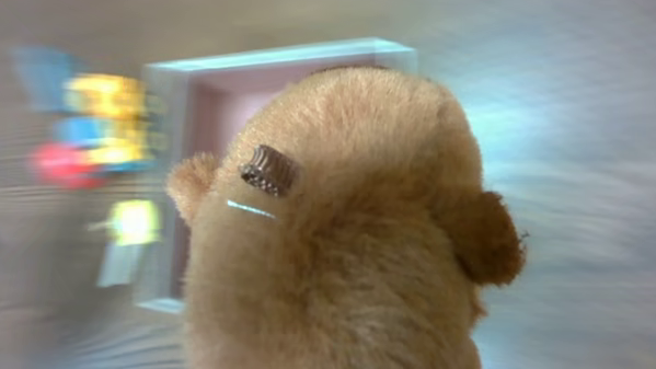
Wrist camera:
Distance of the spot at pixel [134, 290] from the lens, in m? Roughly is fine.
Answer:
0.41 m
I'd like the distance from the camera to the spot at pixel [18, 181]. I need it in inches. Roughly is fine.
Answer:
20 in
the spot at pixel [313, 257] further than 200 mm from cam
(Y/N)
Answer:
N
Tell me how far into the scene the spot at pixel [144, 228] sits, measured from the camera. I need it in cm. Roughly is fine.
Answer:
39 cm
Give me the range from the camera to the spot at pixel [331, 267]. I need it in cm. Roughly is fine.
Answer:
7 cm
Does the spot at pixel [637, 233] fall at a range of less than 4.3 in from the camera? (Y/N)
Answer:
N
